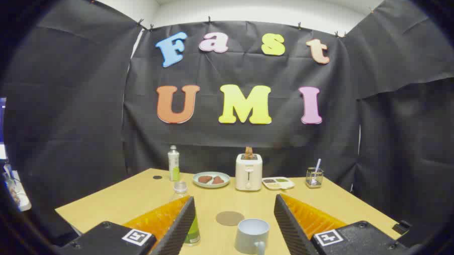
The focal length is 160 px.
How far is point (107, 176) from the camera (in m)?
0.806
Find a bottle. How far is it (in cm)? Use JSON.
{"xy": [174, 155], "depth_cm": 83.0}
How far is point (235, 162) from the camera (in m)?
1.074
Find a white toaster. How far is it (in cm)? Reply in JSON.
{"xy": [247, 165], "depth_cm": 74.5}
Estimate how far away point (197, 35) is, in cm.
108.1
